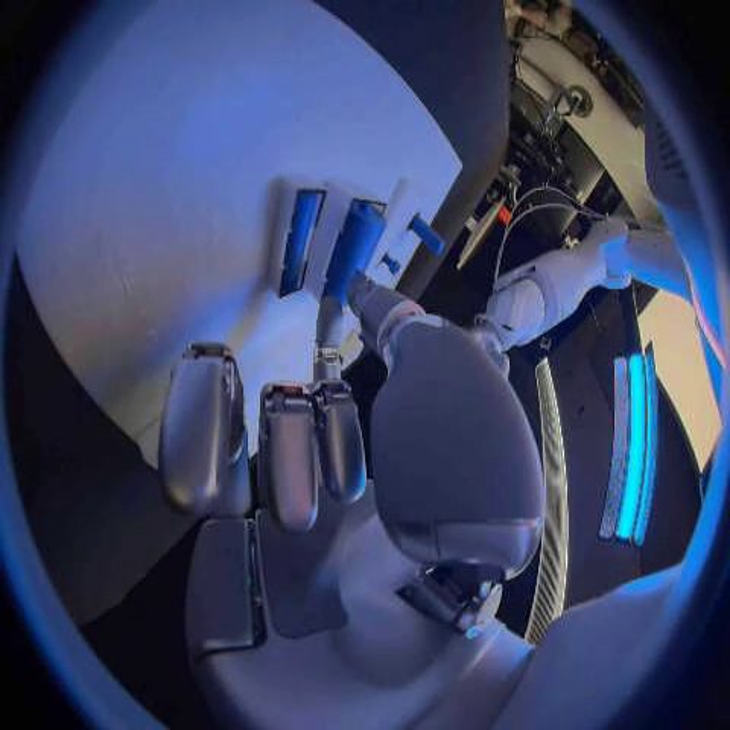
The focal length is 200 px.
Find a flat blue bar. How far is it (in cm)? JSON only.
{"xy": [300, 242], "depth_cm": 10.3}
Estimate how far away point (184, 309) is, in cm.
7.8
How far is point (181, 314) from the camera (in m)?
0.077
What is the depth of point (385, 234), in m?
0.188
